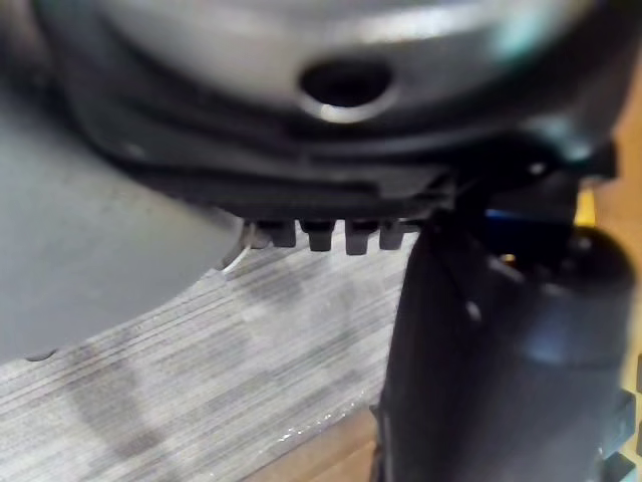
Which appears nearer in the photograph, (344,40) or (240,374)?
(344,40)

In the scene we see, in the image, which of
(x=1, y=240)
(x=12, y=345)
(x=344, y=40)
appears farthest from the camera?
(x=12, y=345)

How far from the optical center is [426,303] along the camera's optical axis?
0.051 m

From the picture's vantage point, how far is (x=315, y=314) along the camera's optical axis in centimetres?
62.8

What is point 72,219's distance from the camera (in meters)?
0.065

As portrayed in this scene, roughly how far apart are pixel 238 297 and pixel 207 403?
8.43 inches

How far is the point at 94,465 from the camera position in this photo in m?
0.529

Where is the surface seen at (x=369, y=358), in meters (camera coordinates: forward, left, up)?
(0.703, -0.081, -0.234)

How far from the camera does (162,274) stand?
92 mm

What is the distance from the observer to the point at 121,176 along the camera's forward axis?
61mm

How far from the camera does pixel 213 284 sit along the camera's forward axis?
0.545 meters

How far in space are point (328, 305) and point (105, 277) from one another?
569mm

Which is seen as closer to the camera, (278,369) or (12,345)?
(12,345)

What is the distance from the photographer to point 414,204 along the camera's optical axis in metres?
0.063

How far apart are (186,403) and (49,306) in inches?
23.14

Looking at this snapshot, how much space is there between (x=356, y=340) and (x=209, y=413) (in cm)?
32.9

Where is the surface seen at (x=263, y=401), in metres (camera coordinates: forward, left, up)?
(0.619, 0.148, -0.292)

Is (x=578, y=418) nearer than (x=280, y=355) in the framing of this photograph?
Yes

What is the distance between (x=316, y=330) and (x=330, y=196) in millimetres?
596

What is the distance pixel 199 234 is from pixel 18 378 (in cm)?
64.1

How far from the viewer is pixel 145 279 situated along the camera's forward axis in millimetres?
90

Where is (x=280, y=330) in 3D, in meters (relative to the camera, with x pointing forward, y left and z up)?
(0.605, 0.110, -0.145)

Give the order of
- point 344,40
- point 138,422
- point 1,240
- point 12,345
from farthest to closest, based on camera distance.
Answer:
point 138,422 > point 12,345 > point 1,240 > point 344,40
